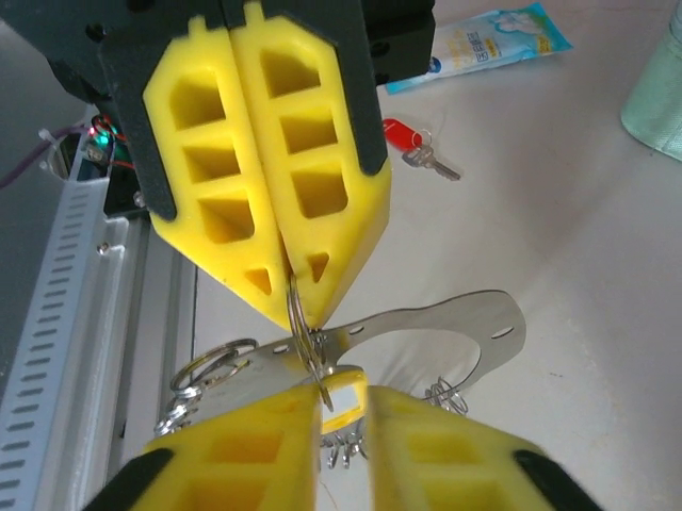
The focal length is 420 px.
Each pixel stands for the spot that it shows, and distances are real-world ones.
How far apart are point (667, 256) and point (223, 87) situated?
0.322 m

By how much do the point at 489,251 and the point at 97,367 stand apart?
28.6 centimetres

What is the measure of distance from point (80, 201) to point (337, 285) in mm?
369

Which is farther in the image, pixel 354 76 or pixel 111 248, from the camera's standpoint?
pixel 111 248

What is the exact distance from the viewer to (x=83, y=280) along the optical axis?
12.82 inches

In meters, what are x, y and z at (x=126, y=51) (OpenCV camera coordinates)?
(-0.042, -0.040, 0.082)

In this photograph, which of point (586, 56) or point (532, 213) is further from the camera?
point (586, 56)

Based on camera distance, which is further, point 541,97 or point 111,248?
point 541,97

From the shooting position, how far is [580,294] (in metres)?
0.277

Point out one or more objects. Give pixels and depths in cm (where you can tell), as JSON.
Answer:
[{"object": "red key", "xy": [402, 136], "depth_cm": 36.8}, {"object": "blue-and-white packet", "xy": [480, 45], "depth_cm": 40.2}, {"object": "yellow key", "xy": [344, 393]}]

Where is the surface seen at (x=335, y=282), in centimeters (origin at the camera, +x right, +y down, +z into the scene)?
(-0.1, 0.6, 8.8)

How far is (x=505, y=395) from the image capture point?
24.8 centimetres

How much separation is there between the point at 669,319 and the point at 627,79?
24.2 cm

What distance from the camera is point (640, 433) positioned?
0.231 meters

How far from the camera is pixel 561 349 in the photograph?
0.259 meters

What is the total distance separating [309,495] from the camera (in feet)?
0.229

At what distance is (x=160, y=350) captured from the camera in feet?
0.947

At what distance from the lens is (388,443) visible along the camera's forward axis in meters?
0.066
